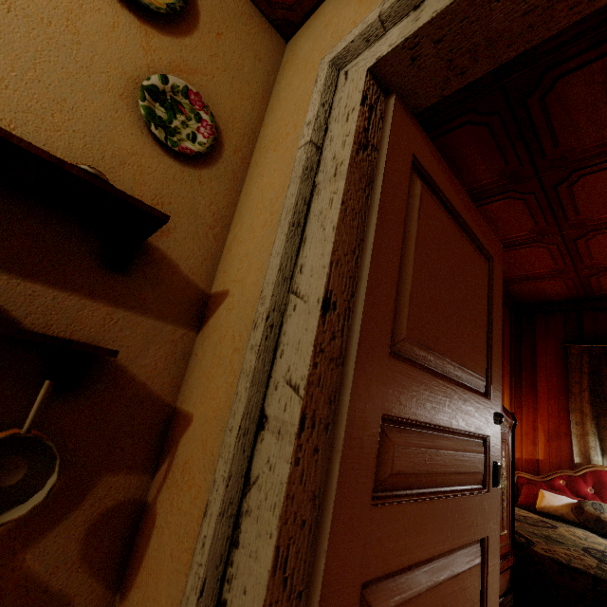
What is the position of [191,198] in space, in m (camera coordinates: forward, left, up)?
(1.21, 0.45, 0.42)

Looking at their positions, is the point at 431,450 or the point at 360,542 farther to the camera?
the point at 431,450

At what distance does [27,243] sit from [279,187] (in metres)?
0.78

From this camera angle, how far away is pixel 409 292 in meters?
0.93

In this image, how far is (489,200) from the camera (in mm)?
2461

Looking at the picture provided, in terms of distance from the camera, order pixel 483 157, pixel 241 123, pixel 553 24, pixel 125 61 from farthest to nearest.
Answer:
pixel 483 157, pixel 241 123, pixel 125 61, pixel 553 24

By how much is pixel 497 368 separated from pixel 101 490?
5.37ft

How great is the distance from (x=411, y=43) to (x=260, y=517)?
125 centimetres

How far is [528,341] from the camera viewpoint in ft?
13.1

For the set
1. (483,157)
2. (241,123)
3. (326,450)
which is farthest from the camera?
(483,157)

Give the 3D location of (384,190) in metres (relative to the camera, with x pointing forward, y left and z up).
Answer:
(0.88, -0.24, 0.33)

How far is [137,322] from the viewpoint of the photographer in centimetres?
104

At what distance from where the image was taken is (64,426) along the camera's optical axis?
2.93ft

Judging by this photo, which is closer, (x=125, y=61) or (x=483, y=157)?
(x=125, y=61)

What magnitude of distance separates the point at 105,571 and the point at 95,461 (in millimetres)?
336

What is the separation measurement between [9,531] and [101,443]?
0.26 metres

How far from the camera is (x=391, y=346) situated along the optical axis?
87 centimetres

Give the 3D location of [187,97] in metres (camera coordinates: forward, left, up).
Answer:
(1.21, 0.46, 0.83)

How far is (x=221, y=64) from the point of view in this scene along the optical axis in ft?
4.46

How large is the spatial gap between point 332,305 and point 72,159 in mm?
949

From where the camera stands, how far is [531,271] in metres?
3.35

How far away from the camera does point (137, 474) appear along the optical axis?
101 cm

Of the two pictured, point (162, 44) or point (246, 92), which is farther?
point (246, 92)
